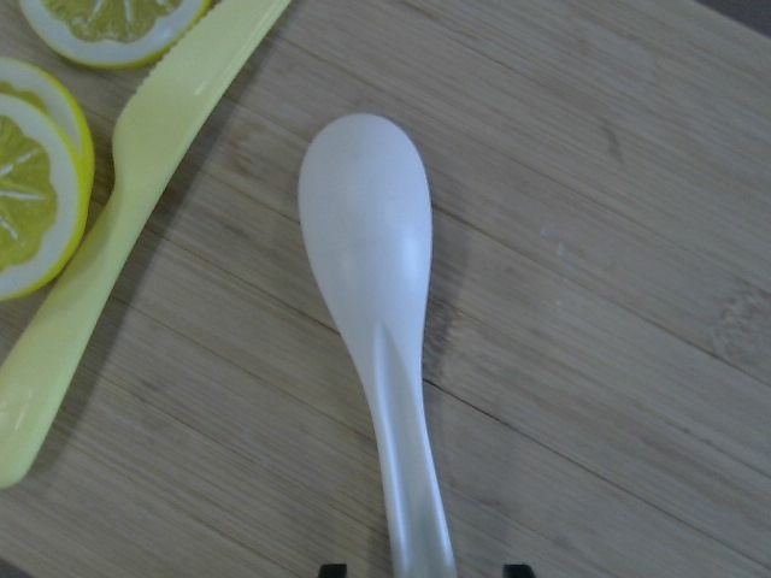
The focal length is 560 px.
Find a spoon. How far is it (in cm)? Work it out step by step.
Location: (365, 204)
Edge pixels: (358, 114), (385, 507)
Apparent size = sqrt((385 - 358)**2 + (507 - 114)**2) = 394 px
Real size ~ 11.2 cm
Distance from the camera = focal length * real size / apparent size = 560 * 11.2 / 394 = 15.9 cm
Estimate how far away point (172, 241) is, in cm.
17.2
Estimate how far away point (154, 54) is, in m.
0.168
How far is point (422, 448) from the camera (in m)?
0.153
